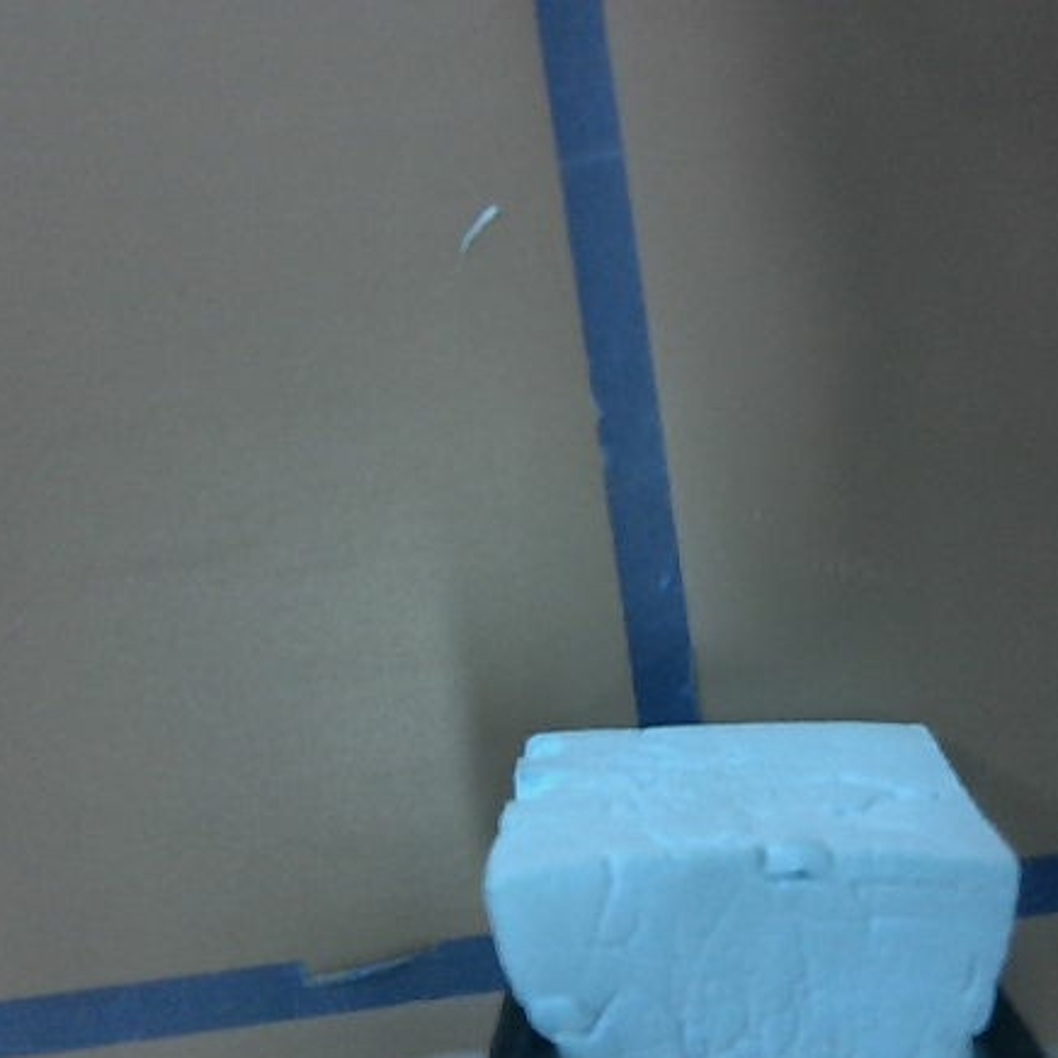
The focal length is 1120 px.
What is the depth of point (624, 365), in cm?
17.4
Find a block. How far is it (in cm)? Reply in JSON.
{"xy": [753, 920], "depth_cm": 12.6}
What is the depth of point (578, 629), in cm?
17.8
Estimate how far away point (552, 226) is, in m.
0.171
